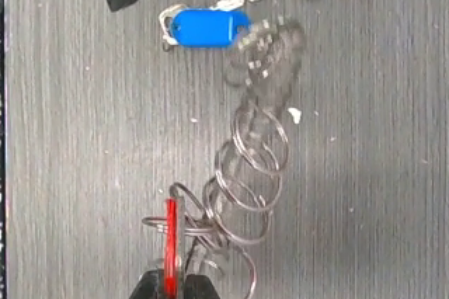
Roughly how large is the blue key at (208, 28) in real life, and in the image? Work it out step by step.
Actual span: about 4.7 cm
Edge pixels: (170, 28), (246, 28)
Span in pixels = 246 - 170 = 76 px
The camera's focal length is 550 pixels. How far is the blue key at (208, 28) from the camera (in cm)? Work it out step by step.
Depth = focal length * actual span / span in pixels = 550 * 4.7 / 76 = 34.0 cm
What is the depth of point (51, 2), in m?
0.359
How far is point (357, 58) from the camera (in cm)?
33.2
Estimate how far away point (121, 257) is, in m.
0.363
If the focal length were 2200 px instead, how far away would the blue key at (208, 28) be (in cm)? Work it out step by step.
Depth = focal length * actual span / span in pixels = 2200 * 4.7 / 76 = 136.1 cm
